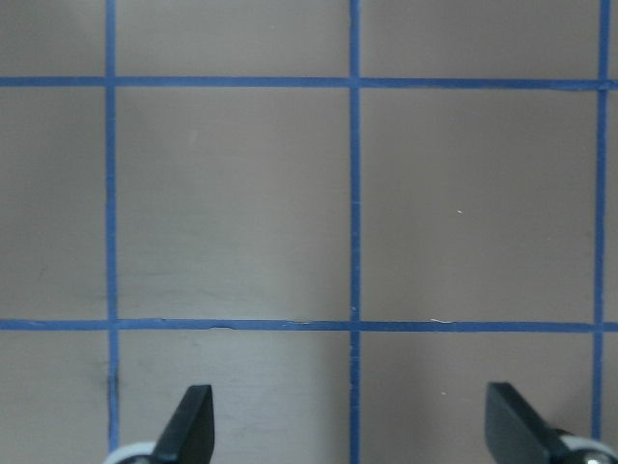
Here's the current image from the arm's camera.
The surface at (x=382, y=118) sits 44 cm from the camera.
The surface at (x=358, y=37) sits 44 cm from the camera.
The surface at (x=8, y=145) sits 44 cm from the camera.
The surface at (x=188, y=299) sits 44 cm from the camera.
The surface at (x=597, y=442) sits 44 cm from the camera.
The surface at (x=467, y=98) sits 44 cm from the camera.
